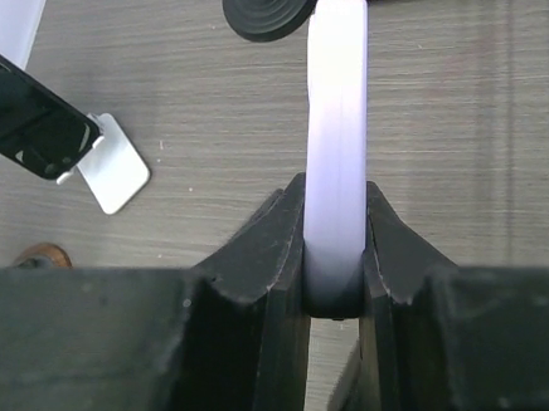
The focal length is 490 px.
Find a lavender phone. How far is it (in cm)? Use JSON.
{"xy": [336, 86], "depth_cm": 11.1}
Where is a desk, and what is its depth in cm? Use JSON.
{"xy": [469, 148], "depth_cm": 42.9}
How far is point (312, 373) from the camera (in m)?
0.41
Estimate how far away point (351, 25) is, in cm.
11.4
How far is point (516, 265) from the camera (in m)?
0.39
